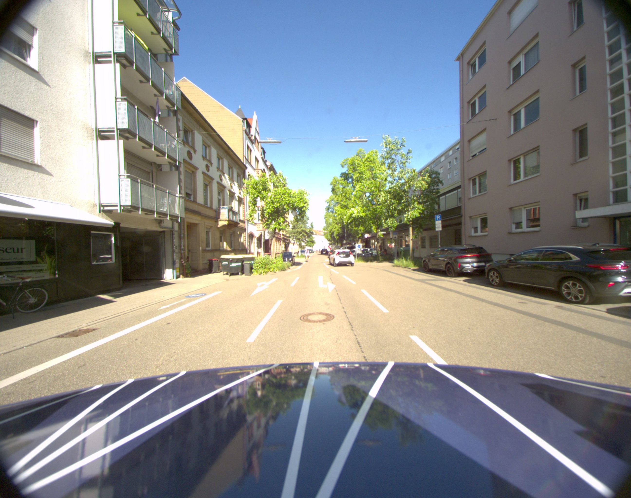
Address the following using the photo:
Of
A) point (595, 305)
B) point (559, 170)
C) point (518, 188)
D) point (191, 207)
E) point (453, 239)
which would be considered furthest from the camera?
point (453, 239)

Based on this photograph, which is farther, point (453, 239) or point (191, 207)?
point (453, 239)

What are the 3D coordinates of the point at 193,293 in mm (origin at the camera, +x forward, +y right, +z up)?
(9627, -5372, -1841)

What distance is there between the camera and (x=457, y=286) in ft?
30.8

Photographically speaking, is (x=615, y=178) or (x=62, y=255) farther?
(x=615, y=178)

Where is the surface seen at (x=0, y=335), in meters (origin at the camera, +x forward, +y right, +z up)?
(4.93, -7.04, -1.86)

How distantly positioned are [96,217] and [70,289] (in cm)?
269

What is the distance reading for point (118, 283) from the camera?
9.00 m

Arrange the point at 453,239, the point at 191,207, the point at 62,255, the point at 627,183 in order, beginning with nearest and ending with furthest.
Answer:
the point at 62,255, the point at 627,183, the point at 191,207, the point at 453,239

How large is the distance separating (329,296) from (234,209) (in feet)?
57.0

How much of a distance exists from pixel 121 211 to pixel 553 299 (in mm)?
14849

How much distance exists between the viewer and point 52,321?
5809mm

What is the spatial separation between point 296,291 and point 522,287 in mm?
7686

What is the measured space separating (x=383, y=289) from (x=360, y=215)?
14858 millimetres

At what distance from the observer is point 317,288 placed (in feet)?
30.8

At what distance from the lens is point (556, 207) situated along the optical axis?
10151 millimetres

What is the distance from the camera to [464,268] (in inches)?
410

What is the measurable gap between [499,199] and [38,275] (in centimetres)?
2133

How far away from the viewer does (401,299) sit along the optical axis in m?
7.07

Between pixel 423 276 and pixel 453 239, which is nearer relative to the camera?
pixel 423 276

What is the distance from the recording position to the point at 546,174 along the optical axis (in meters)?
10.5

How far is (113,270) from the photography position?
8.83 meters

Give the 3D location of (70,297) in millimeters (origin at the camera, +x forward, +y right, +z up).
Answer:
(7282, -8082, -1522)
